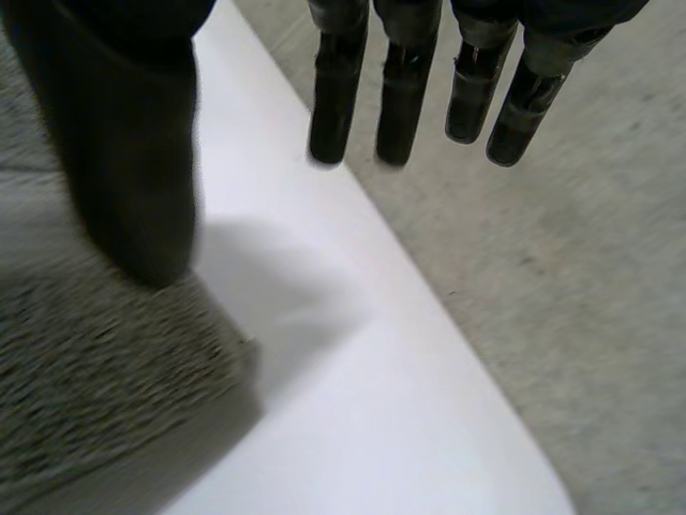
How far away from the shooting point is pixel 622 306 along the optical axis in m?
0.426

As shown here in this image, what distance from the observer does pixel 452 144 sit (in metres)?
0.481

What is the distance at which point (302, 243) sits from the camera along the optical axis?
296mm

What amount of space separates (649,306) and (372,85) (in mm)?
384

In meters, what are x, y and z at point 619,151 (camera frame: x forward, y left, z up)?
(0.417, -0.279, 0.102)

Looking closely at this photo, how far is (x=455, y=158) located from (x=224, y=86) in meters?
0.262

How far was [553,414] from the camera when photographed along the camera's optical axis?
0.459 metres

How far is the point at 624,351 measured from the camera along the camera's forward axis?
428mm

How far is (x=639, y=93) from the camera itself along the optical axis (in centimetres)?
40.7

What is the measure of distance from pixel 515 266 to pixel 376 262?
17.0cm

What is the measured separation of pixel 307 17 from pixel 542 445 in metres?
0.587

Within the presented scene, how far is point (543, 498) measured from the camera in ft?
1.282

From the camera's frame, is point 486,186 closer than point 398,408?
No

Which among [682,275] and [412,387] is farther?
[682,275]

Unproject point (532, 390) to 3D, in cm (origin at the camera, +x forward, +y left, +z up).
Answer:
(46.6, -21.4, -15.1)

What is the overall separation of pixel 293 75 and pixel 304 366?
1.476 feet

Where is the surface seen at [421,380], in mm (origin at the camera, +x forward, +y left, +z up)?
(321, -63, -96)

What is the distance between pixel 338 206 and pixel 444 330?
172 mm

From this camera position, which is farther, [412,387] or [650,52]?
[650,52]

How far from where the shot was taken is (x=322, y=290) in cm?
27.9

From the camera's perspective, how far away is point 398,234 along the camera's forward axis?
1.679 ft
